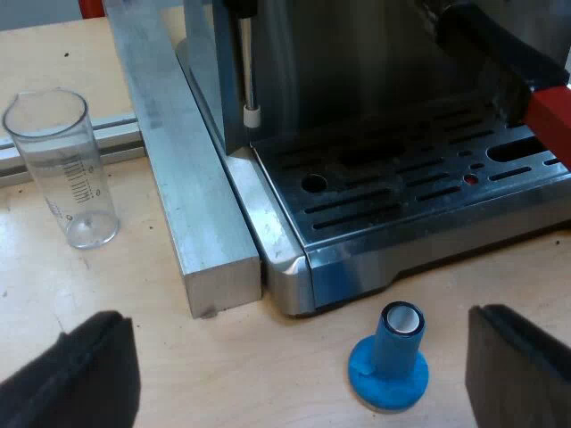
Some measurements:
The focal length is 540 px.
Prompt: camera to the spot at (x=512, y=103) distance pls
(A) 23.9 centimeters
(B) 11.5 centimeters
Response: (A) 23.9 centimeters

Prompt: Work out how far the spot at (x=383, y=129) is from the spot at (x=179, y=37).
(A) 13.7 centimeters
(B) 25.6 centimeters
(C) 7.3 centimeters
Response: (B) 25.6 centimeters

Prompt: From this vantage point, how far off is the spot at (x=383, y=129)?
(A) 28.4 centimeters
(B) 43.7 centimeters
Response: (B) 43.7 centimeters

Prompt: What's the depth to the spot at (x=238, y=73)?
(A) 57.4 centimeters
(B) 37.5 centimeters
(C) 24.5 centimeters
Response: (B) 37.5 centimeters

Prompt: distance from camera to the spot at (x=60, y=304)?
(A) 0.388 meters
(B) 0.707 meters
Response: (A) 0.388 meters

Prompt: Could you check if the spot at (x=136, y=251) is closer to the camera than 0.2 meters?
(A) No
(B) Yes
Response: (A) No

